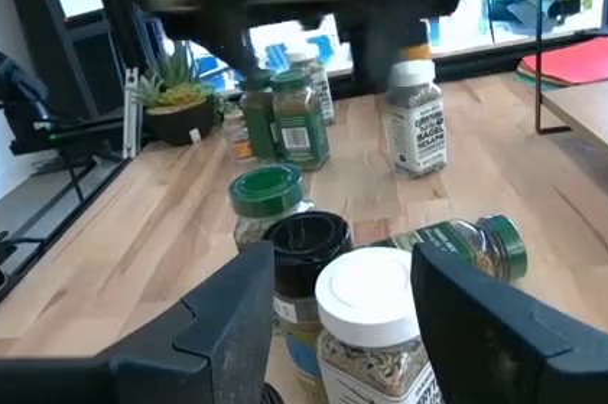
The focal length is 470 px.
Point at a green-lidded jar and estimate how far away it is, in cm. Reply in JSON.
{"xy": [269, 198], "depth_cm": 26.1}
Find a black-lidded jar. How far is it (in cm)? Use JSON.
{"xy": [311, 237], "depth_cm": 22.2}
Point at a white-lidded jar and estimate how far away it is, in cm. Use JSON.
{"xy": [301, 51], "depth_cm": 60.0}
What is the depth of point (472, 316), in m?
0.076
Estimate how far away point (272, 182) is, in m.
0.276
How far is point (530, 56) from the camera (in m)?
0.669
